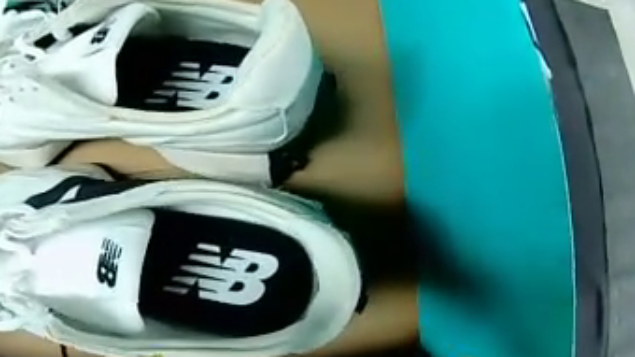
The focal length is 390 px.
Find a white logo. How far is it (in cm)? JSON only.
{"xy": [232, 279], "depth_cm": 19.9}
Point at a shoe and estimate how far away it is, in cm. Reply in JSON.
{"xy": [182, 270], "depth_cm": 19.8}
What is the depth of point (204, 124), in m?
0.162
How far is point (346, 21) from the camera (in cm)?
26.1
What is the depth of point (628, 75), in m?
0.303
